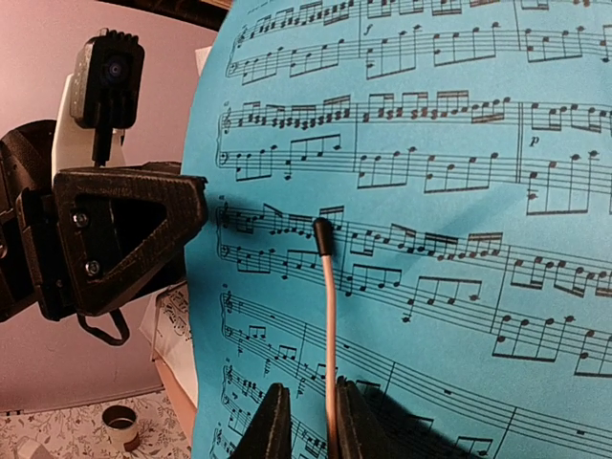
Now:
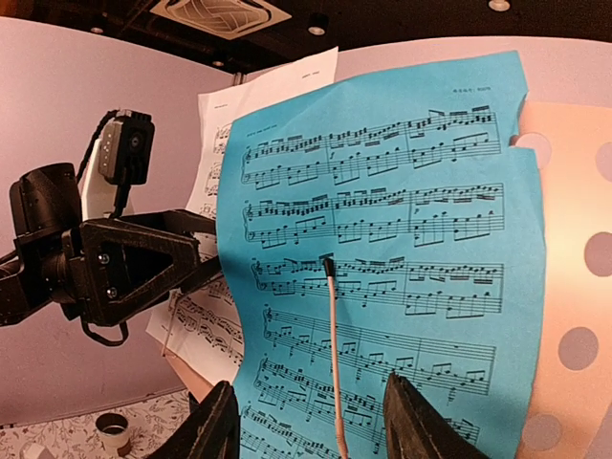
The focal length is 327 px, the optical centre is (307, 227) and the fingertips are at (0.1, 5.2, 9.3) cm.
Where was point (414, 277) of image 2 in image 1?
[521, 280]
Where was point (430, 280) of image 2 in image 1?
[555, 291]
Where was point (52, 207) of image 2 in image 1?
[31, 175]
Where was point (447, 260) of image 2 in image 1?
[592, 253]
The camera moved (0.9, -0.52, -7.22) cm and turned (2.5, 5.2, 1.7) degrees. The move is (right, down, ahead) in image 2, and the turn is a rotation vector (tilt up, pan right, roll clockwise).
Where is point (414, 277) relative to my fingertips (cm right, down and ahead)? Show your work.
Match in image 1: (521, 280)
Lens distortion: too large to triangulate
Depth by eye ~ 16.5 cm
Right of the camera ~ 5.7 cm
Down from the camera ~ 2.7 cm
From the fingertips = (right, down, depth) - fingertips = (5.7, 2.7, 16.5) - (0.1, 5.2, 9.3) = (5.6, -2.5, 7.2) cm
If I closed now, would that point be between the fingertips? no
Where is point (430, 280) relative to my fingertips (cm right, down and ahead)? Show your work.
Match in image 1: (555, 291)
Lens distortion: too large to triangulate
Depth by eye ~ 15.9 cm
Right of the camera ~ 6.4 cm
Down from the camera ~ 2.7 cm
From the fingertips = (right, down, depth) - fingertips = (6.4, 2.7, 15.9) - (0.1, 5.2, 9.3) = (6.3, -2.5, 6.6) cm
If I closed now, would that point be between the fingertips? no
